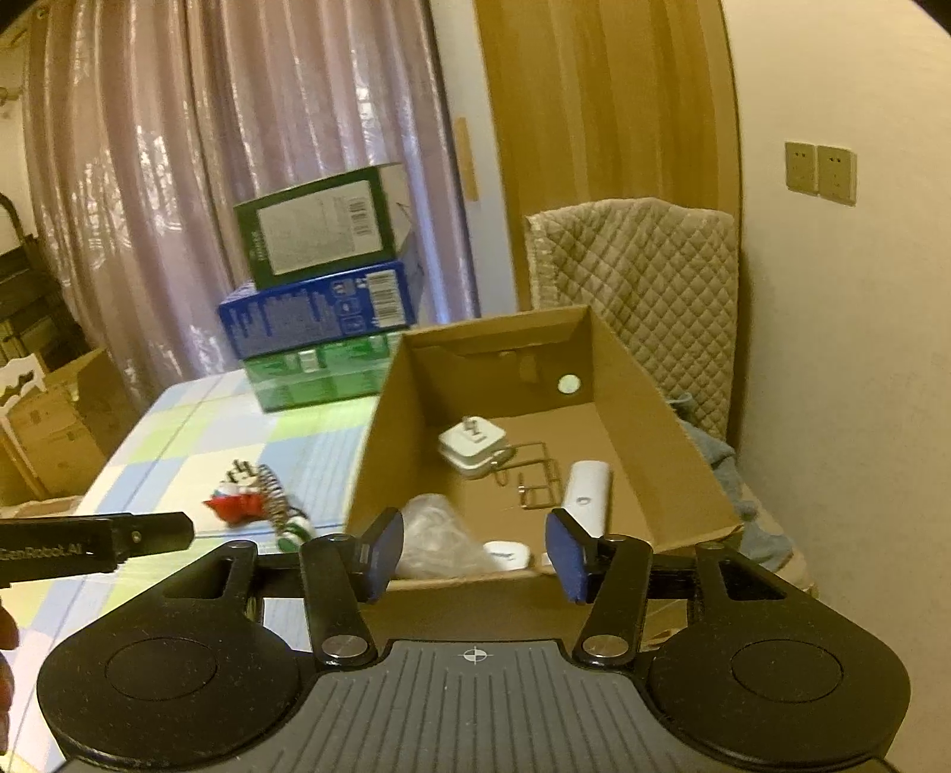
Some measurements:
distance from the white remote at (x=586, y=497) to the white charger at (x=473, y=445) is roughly 13.2cm
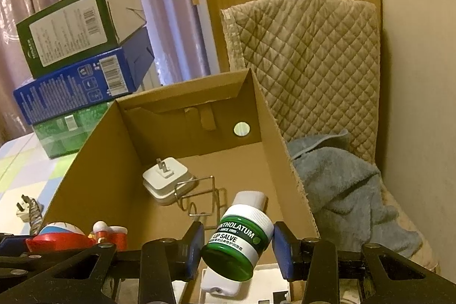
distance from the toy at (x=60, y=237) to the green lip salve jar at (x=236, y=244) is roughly 10.3cm
